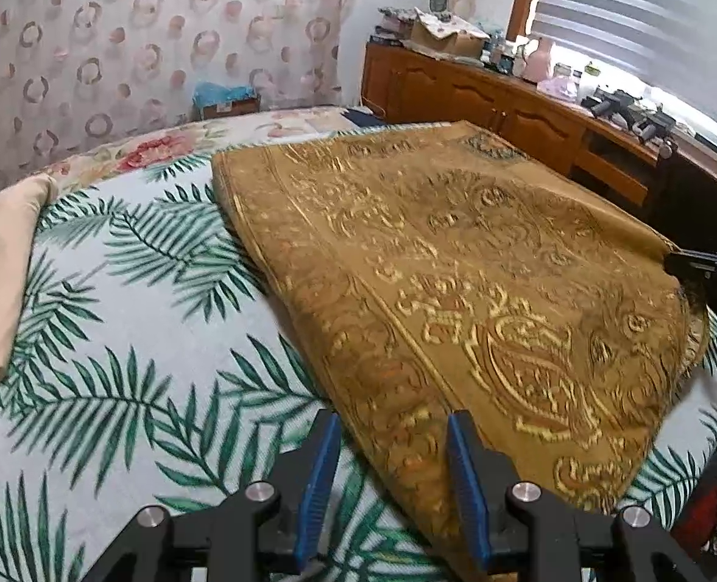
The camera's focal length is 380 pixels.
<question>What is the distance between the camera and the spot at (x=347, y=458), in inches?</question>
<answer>5.6 inches</answer>
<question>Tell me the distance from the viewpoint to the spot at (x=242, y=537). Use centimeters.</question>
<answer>6.0 centimeters</answer>
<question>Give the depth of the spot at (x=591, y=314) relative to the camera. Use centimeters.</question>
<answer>18.2 centimeters</answer>
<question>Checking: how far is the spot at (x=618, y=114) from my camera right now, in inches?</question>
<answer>40.5 inches</answer>
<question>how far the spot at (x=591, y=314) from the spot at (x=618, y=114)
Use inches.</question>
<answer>53.4 inches</answer>
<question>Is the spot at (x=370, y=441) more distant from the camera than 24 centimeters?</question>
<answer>no</answer>
